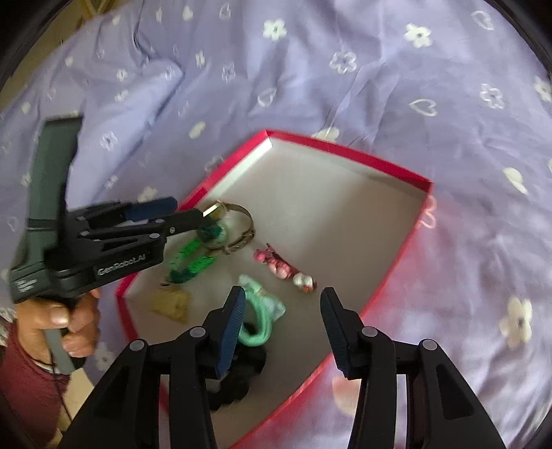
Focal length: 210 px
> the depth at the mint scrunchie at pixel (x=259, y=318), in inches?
5.7 in
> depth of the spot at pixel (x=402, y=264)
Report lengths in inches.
5.7 in
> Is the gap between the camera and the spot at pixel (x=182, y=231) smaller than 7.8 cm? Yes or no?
No
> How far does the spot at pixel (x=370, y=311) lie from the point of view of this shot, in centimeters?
13.5 cm
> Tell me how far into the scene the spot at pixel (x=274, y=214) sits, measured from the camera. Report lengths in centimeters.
20.7 cm
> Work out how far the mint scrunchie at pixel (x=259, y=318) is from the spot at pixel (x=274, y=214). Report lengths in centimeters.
10.2 cm
